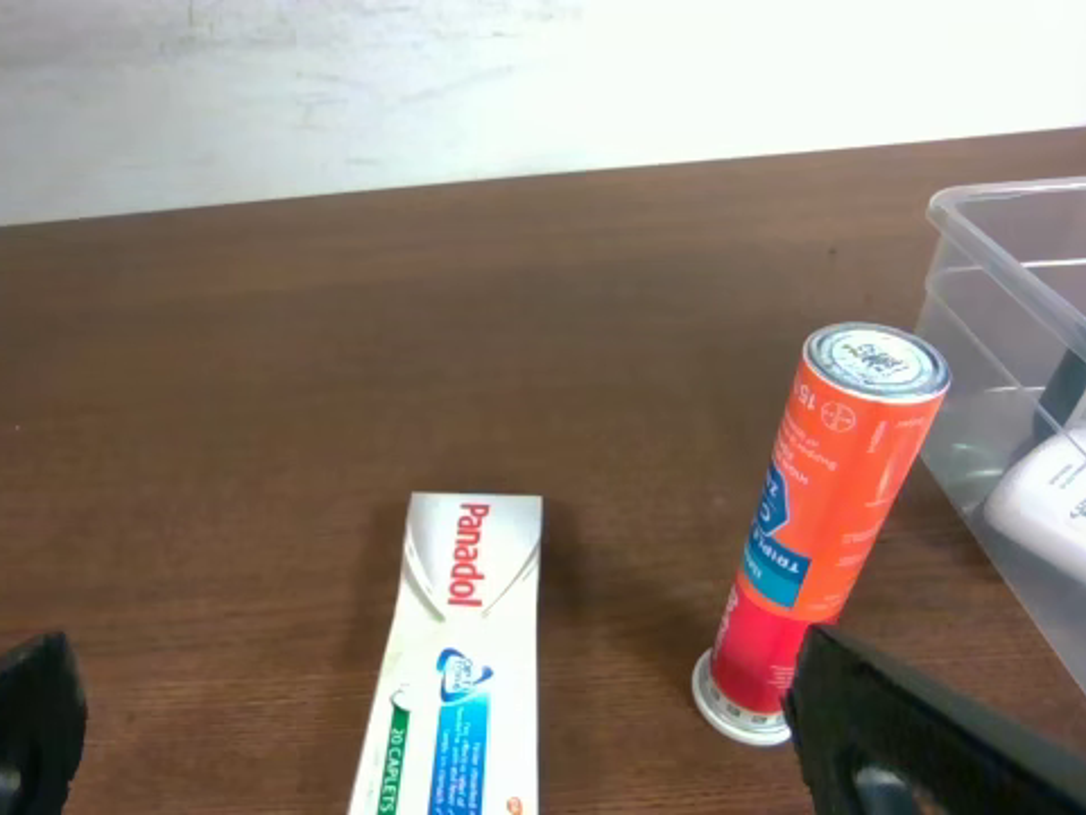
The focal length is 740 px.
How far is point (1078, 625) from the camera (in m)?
0.229
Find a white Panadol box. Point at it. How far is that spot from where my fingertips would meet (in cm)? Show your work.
Where the fingertips would meet: at (436, 669), depth ~ 9.5 cm
White Panadol box: at (449, 750), depth ~ 20.4 cm
Ahead = object depth - fingertip depth = 20.4 - 9.5 = 10.9 cm
Right of the fingertips ~ 0.2 cm
Down from the fingertips ~ 6.2 cm
Distance = sqrt(ahead**2 + right**2 + down**2) = sqrt(10.9**2 + 0.2**2 + 6.2**2) = 12.5 cm
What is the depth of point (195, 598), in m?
0.288
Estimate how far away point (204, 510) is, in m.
0.326
